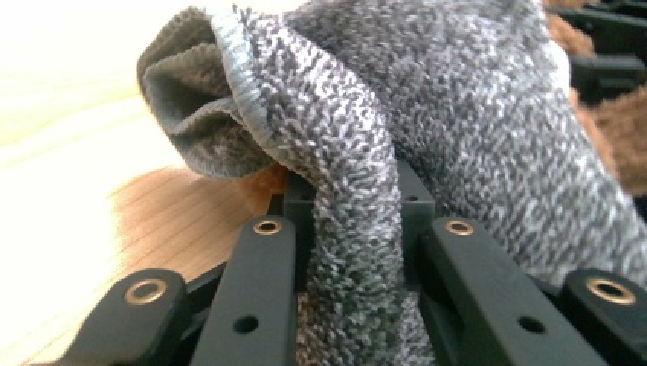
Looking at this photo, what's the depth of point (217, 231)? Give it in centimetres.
14.2 cm.
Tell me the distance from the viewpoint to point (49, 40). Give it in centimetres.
13.9 cm.
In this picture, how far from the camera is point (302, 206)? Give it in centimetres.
8.3 cm.
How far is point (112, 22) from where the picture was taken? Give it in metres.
0.160 m.
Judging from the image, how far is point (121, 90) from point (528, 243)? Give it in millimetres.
169 mm.
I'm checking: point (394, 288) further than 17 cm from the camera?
No.
